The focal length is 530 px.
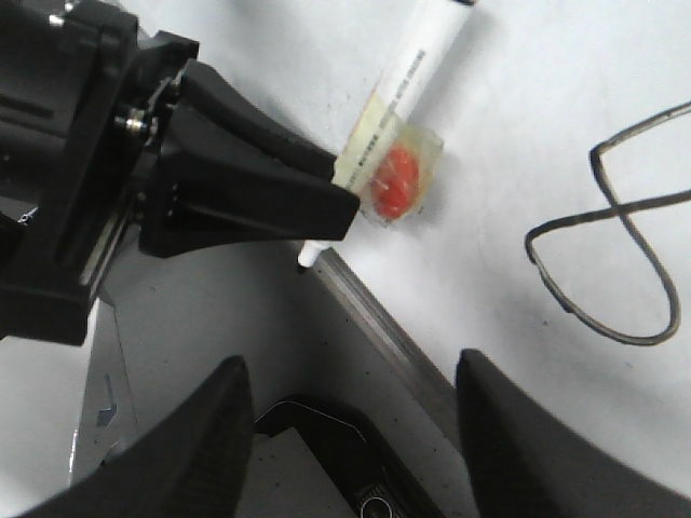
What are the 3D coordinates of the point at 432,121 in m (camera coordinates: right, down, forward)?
(0.034, -0.052, 0.217)

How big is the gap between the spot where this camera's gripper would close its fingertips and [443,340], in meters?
0.128

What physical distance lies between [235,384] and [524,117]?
0.141 meters

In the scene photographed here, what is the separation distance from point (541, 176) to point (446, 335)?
84mm

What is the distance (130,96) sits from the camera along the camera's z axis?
0.159 metres

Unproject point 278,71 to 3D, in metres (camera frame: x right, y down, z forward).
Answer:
(-0.039, -0.094, 0.285)

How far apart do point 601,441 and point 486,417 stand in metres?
0.133

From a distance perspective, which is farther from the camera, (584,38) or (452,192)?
(452,192)

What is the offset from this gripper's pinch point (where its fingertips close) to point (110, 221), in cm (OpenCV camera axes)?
(-7.2, -4.0, 4.1)

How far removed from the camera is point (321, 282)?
0.937 feet

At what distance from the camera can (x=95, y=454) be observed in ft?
1.502

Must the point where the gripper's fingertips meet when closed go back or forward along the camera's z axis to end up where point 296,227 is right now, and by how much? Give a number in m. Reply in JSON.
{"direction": "forward", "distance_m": 0.081}

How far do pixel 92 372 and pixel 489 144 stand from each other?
0.371 metres

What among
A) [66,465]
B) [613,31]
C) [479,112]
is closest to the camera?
[613,31]

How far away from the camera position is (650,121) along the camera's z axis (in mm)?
161

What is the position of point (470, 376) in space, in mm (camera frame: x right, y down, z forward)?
(22, 24, 98)

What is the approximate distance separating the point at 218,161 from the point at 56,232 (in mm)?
54

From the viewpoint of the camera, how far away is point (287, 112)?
0.939 ft

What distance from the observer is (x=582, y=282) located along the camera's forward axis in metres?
0.187

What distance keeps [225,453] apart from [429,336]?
0.160 m

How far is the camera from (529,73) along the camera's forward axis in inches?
7.25

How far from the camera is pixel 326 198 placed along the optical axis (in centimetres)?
19.3

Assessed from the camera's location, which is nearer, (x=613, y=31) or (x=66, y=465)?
(x=613, y=31)

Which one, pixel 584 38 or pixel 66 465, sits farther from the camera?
pixel 66 465

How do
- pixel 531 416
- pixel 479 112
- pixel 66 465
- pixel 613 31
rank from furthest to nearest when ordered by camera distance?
pixel 66 465, pixel 479 112, pixel 613 31, pixel 531 416

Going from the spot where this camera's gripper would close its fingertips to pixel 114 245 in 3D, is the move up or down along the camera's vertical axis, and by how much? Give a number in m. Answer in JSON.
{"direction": "up", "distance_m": 0.033}

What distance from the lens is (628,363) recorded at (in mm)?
182
